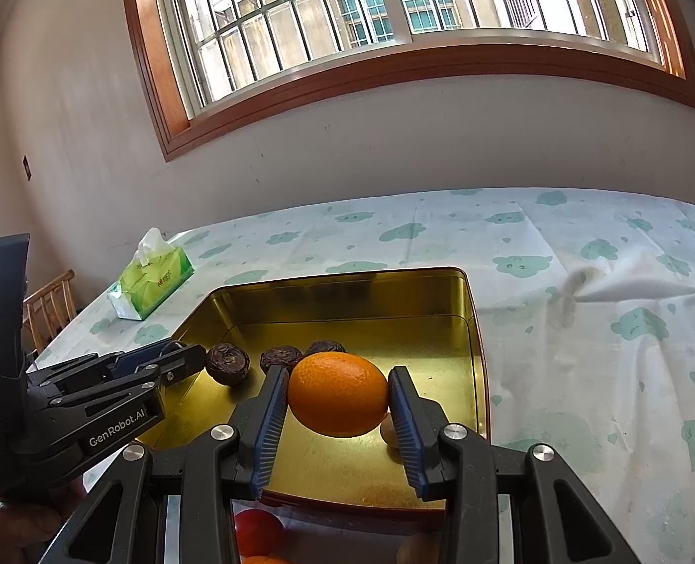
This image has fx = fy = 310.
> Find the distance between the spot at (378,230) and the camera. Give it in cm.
Roughly 44.2 centimetres.
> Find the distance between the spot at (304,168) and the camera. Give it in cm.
Roughly 70.4 centimetres.
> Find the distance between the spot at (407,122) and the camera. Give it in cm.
Roughly 57.1 centimetres.
